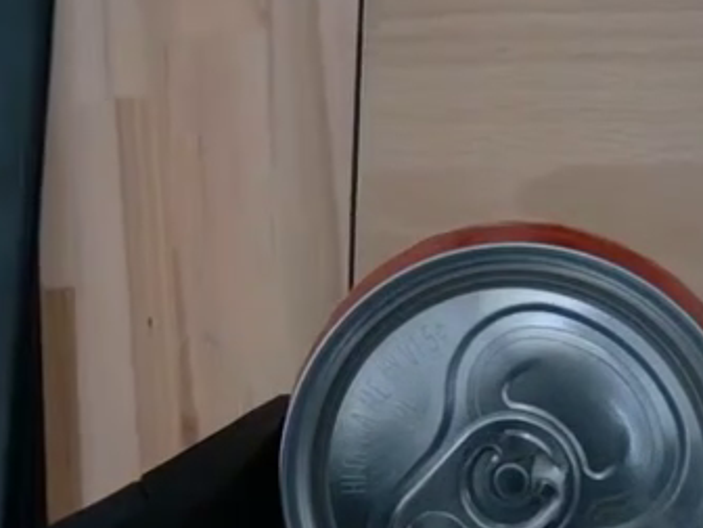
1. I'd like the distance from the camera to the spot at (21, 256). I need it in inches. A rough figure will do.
Around 12 in
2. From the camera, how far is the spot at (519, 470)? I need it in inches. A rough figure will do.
Around 3 in
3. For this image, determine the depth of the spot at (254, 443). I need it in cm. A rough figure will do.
Around 9 cm
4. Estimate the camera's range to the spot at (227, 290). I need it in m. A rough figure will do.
Around 0.28 m
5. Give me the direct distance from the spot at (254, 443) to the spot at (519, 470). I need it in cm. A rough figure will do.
Around 3 cm
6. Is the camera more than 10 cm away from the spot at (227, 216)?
Yep
